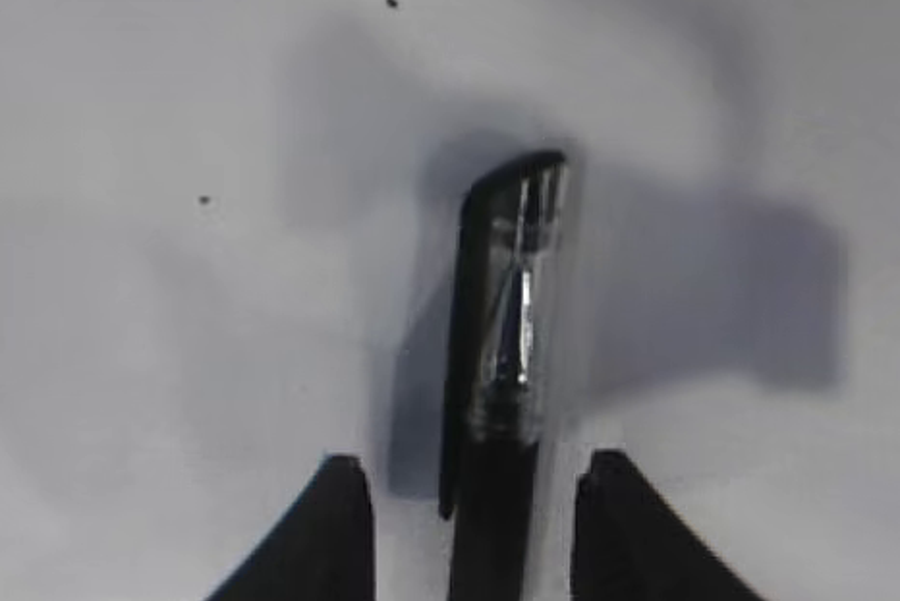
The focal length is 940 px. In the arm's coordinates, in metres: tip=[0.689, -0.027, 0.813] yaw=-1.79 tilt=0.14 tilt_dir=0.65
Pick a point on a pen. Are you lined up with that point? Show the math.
Pen: at (503, 377)
Where the gripper would land: (468, 465)
Error right in the picture: about 0.005 m
Error up in the picture: about 0.011 m
Picture right, in the arm's axes = (cos(yaw), sin(yaw)) = (cos(-1.79), sin(-1.79)) = (-0.217, -0.976)
Picture up, in the arm's axes = (-sin(yaw), cos(yaw)) = (0.976, -0.217)
Move = error right * picture right + error up * picture up = 0.005 * (-0.217, -0.976) + 0.011 * (0.976, -0.217) = (0.010, -0.007) m
New position = tip + move = (0.689, -0.027) + (0.010, -0.007) = (0.699, -0.034) m
Distance to move = sqrt(0.010^2 + (-0.007)^2) = 0.012 m
Lined up (within 0.02 m)? 0.012 < 0.02, so yes
